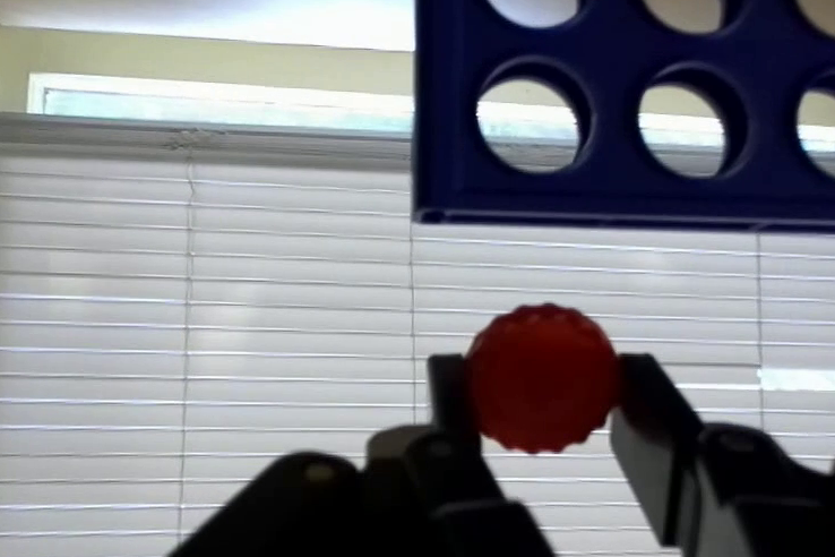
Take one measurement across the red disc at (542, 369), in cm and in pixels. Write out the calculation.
Physical size ≈ 2.9 cm
Endpoints: (537, 306), (549, 450)
Size in the image = √((549 - 537)² + (450 - 306)²) = 144 px
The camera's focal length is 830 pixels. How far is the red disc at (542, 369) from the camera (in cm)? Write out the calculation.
Distance from the camera = focal length · physical size / size in the image = 830 · 2.9 / 144 = 16.7 cm
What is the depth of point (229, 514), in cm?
10.9
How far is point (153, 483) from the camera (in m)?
0.68
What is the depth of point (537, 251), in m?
0.75
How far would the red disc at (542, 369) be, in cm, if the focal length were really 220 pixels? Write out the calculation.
Distance from the camera = focal length · physical size / size in the image = 220 · 2.9 / 144 = 4.4 cm
